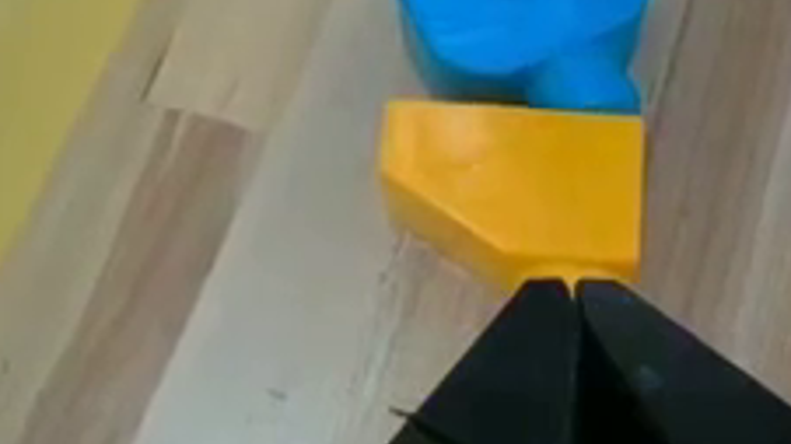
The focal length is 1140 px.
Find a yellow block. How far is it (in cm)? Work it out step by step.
Pixel: (516, 187)
Endpoints: (387, 190), (642, 203)
Span in the image = sqrt((642 - 387)**2 + (203 - 190)**2) = 255 px
Physical span ~ 6.1 cm
Distance = focal length * physical span / span in the image = 1140 * 6.1 / 255 = 27.3 cm
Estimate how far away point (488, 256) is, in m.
0.271
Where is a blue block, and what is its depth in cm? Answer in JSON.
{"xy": [530, 1], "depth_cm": 29.0}
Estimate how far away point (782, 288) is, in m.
0.288
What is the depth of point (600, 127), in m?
0.274
